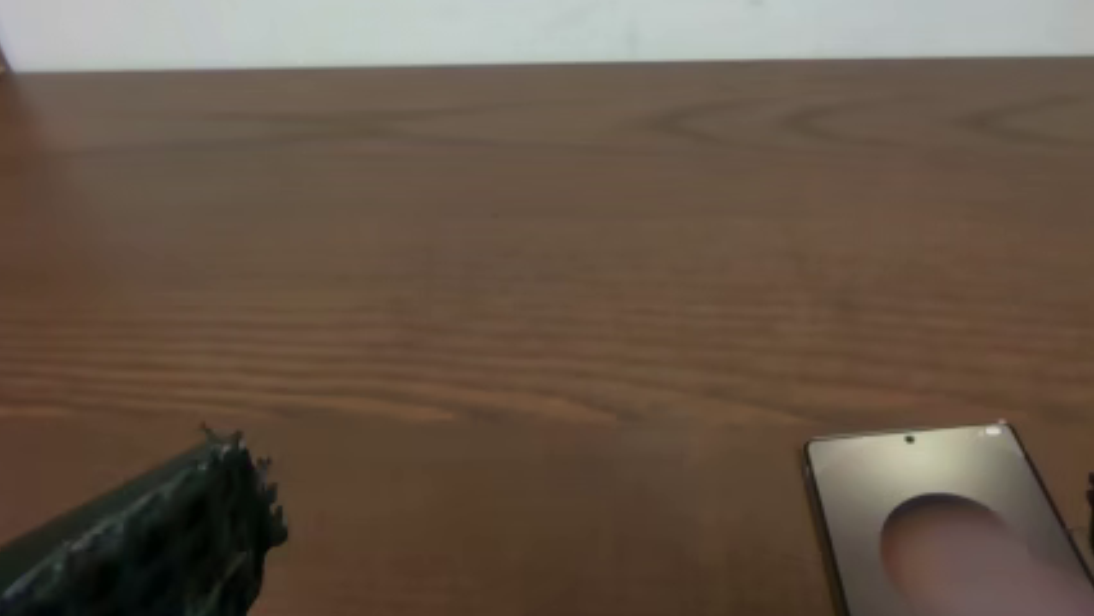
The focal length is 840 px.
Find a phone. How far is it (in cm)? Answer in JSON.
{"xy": [956, 565], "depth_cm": 26.5}
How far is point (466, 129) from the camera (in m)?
0.54
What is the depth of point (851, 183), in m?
0.46
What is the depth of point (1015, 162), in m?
0.47
